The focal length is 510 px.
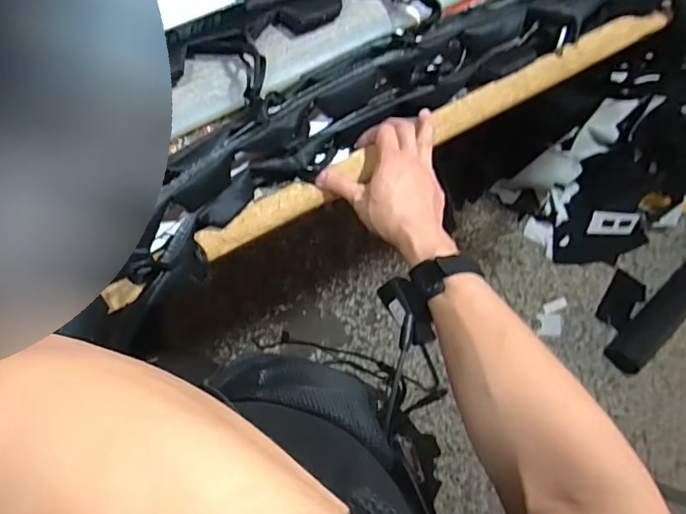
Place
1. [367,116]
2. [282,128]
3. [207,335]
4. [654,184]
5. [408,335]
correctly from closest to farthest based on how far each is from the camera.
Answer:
[408,335] → [282,128] → [367,116] → [207,335] → [654,184]

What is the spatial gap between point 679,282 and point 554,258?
1.428ft

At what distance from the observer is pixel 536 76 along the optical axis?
2.222 feet

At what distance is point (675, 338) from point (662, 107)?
0.799 m

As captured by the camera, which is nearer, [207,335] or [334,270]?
[207,335]

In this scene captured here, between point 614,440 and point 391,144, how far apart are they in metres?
0.343

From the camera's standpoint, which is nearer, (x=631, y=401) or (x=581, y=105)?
(x=581, y=105)

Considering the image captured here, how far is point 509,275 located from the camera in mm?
1749

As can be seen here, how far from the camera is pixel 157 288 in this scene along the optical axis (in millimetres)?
493

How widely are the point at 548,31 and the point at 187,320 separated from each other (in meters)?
1.111

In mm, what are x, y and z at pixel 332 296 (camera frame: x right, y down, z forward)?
(-45, 125, 1574)

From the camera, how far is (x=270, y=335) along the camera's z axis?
4.888 ft

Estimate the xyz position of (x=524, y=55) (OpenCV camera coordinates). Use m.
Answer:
(0.207, -0.239, 0.674)

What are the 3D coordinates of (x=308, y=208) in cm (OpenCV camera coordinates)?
(-4.3, -5.4, 57.6)

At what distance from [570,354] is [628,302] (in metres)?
0.280

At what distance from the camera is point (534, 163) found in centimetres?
167.3

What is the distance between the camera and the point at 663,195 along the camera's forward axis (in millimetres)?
1834

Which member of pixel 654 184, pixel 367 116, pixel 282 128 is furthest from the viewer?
pixel 654 184

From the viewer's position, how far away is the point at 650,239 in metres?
1.893

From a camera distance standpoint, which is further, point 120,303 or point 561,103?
point 561,103

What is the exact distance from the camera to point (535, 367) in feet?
1.312

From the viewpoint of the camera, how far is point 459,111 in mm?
645

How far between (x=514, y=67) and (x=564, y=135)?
1035mm
